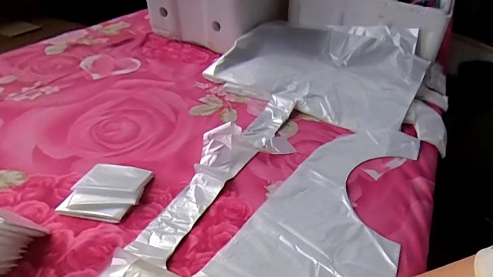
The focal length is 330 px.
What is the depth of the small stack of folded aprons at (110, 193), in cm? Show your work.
Opposite edges: (55, 211), (153, 174)
Actual span ≈ 14.3 cm
Span in the image = √((153 - 55)² + (211 - 174)²) = 105 px
Distance from the camera = focal length · actual span / span in the image = 330 · 14.3 / 105 = 44.9 cm
